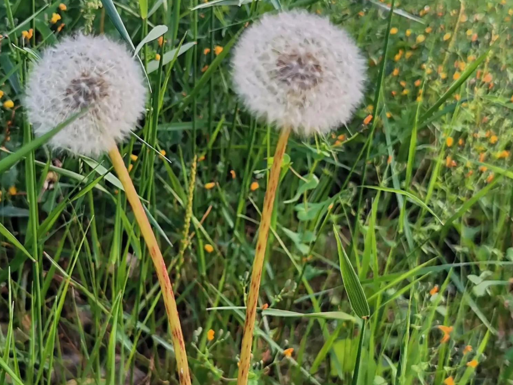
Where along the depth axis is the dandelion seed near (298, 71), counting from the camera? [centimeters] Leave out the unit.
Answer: 28.2
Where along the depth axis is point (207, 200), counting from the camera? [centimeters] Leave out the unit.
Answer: 50.3
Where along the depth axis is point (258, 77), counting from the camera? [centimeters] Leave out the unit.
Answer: 28.9
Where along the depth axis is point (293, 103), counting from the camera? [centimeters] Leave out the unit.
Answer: 27.7
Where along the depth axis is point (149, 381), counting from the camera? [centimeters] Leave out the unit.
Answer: 46.0
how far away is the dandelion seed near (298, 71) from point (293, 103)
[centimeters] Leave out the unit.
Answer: 1.3
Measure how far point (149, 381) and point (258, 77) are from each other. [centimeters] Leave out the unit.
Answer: 23.1
